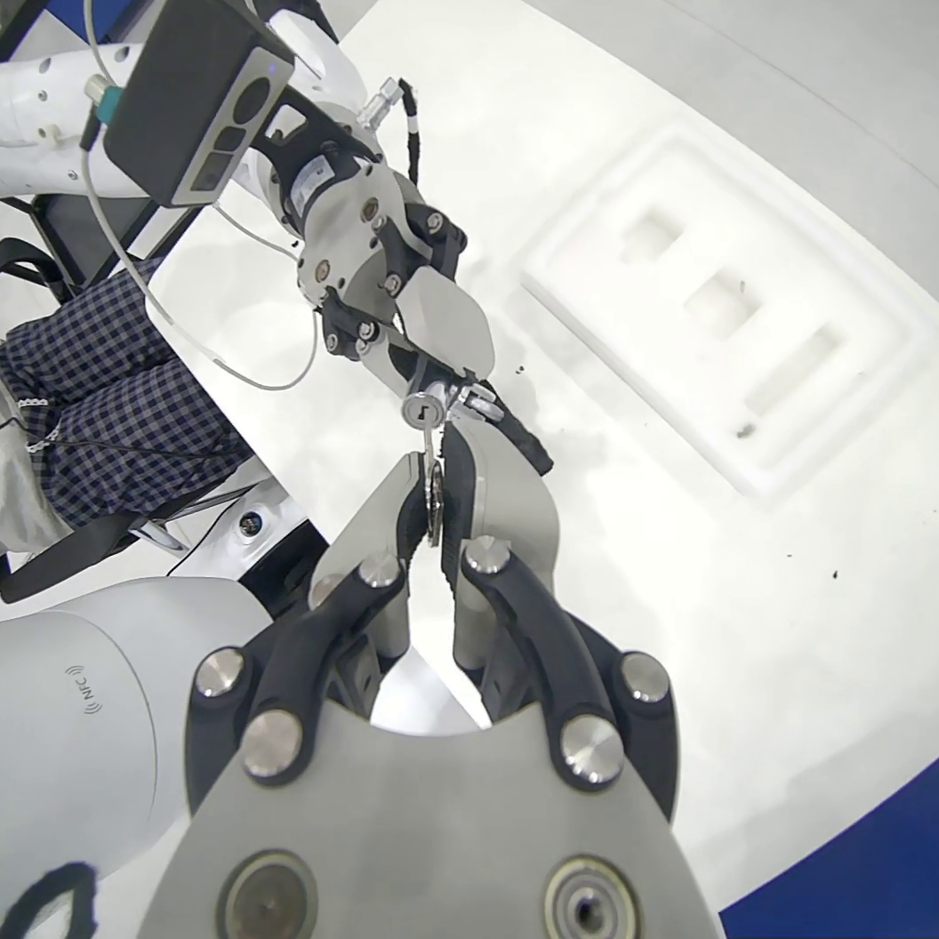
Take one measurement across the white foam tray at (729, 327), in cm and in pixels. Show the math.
Physical size ≈ 31.4 cm
Opposite edges: (601, 178), (856, 420)
Apparent size = √((856 - 601)² + (420 - 178)²) = 352 px
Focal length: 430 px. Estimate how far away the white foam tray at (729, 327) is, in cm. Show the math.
Depth = focal length · physical size / apparent size = 430 · 31.4 / 352 = 38.4 cm
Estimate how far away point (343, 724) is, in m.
0.061
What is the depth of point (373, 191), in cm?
20.3
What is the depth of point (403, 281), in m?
0.185
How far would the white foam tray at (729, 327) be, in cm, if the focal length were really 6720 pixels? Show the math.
Depth = focal length · physical size / apparent size = 6720 · 31.4 / 352 = 599.5 cm
